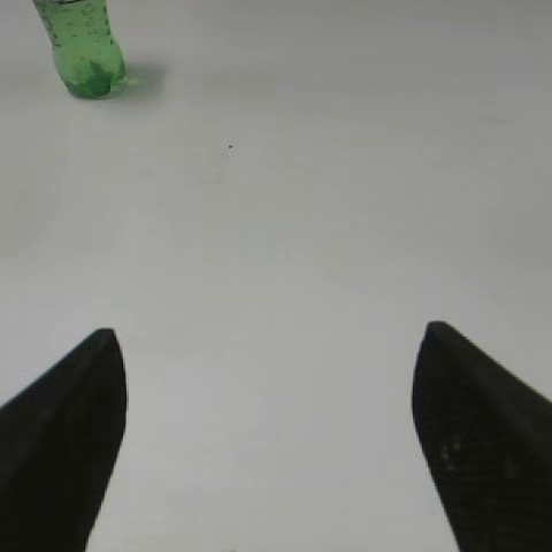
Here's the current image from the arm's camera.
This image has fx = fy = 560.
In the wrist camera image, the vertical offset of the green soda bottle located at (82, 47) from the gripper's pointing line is 0.035 m up.
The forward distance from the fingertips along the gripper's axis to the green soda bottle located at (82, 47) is 0.407 m.
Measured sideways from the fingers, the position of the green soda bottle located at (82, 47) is 0.151 m to the left.
